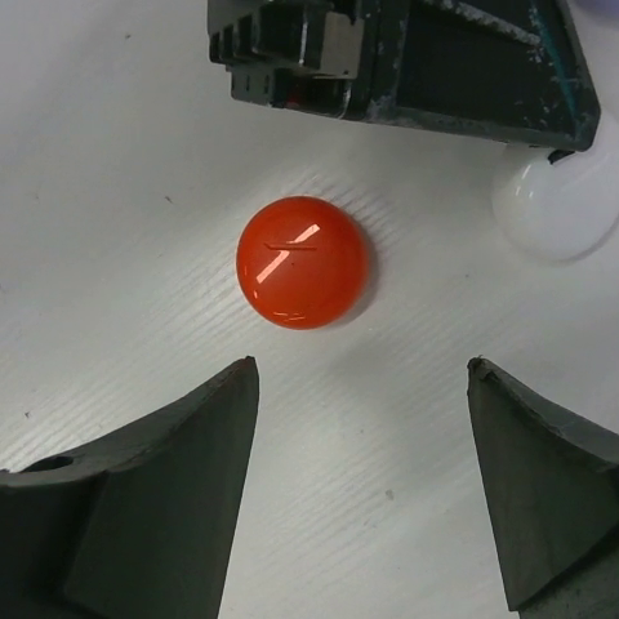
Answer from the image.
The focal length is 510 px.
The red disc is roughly 1.9 inches across.
